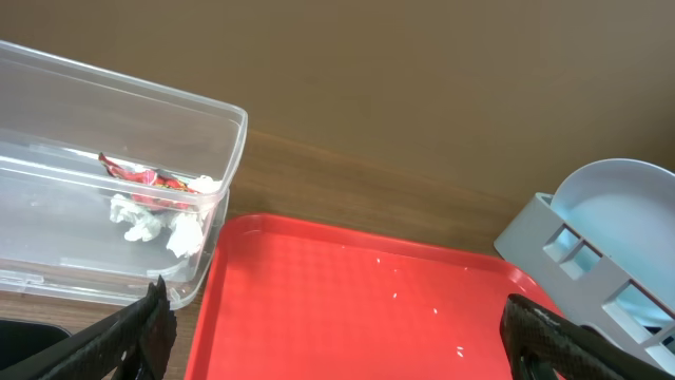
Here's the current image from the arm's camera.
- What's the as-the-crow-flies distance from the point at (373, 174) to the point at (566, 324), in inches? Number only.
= 21.1
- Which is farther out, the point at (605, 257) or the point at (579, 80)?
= point at (579, 80)
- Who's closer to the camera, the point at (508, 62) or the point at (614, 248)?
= point at (614, 248)
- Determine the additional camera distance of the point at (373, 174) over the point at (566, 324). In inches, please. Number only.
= 21.0
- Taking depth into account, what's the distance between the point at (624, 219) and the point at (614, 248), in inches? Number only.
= 1.4
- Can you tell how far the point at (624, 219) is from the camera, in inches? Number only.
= 15.2
